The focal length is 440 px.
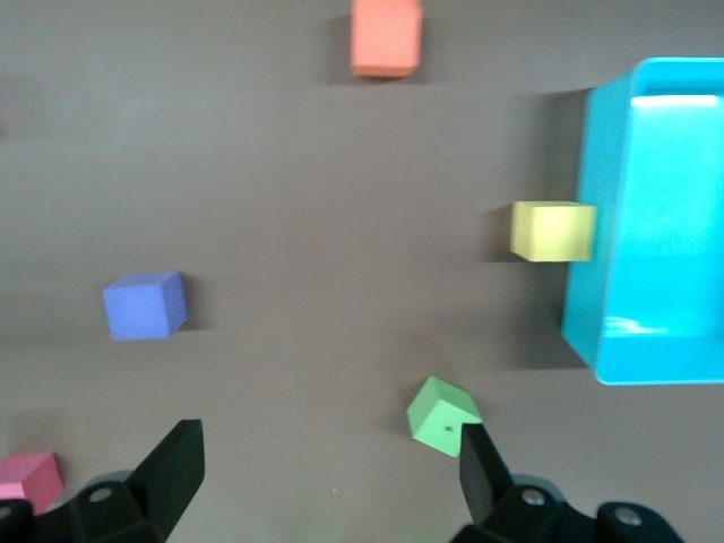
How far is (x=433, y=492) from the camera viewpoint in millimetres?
613

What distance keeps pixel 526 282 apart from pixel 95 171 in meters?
0.521

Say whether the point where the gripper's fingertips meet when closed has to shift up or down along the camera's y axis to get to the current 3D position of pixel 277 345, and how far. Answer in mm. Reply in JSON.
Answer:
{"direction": "down", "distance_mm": 31}

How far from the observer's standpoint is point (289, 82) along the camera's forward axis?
472 mm

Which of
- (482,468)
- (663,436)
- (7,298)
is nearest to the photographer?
(482,468)

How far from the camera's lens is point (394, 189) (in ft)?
1.659

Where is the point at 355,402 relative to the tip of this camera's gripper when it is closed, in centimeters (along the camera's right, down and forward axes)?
(-0.1, 10.9, 40.9)

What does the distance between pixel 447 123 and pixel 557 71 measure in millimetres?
132

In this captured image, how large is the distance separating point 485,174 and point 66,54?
47.2cm

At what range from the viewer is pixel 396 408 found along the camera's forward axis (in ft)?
1.894

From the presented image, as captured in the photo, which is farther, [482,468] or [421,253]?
[421,253]

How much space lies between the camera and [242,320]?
0.540 meters

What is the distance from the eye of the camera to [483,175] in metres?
0.505

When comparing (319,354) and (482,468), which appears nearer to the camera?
(482,468)

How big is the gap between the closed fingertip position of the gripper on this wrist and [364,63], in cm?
37.0

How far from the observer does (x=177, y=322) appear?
1.656ft

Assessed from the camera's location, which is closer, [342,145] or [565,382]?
[342,145]

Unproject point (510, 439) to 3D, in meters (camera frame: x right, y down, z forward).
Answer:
(0.199, 0.227, 0.595)

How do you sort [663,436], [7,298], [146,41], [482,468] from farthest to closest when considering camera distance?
[663,436], [7,298], [146,41], [482,468]

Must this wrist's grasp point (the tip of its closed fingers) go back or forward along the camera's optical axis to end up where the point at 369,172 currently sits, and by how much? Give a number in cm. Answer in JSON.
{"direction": "forward", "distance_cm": 33.6}

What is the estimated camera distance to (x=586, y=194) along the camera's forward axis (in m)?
0.493

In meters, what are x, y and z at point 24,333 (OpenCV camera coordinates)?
(-0.419, 0.074, 0.534)

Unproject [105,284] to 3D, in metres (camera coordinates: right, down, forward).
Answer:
(-0.311, 0.014, 0.522)

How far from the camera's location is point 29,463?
556 mm

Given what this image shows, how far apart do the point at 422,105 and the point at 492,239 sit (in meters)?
0.175

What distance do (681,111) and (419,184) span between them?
30.8 centimetres

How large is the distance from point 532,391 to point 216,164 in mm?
487
